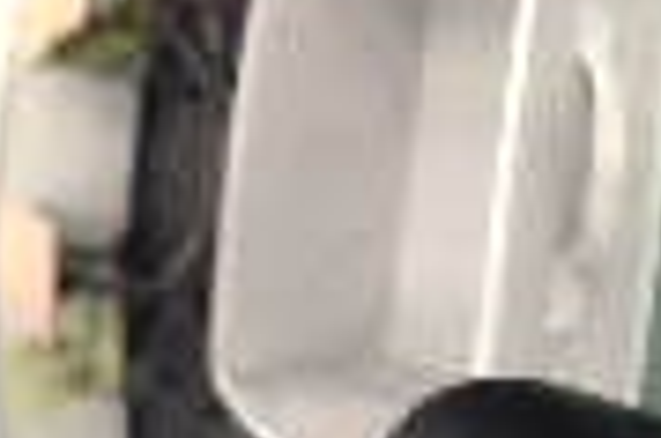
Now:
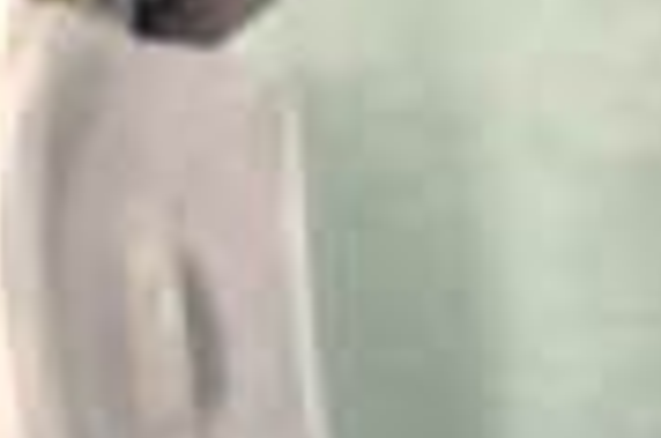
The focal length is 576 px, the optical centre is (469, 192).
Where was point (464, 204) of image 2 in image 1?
out of view
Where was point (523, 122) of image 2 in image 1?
out of view
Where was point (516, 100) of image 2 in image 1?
out of view
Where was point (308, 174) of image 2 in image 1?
out of view
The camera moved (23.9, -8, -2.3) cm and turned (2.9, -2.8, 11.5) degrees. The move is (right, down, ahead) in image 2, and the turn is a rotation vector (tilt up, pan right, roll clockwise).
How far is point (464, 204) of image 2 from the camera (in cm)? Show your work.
Same point in image 1: out of view, so can't triangulate
Estimated depth ~ 26.8 cm
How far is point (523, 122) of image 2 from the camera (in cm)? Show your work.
Same point in image 1: out of view, so can't triangulate
Estimated depth ~ 24.3 cm
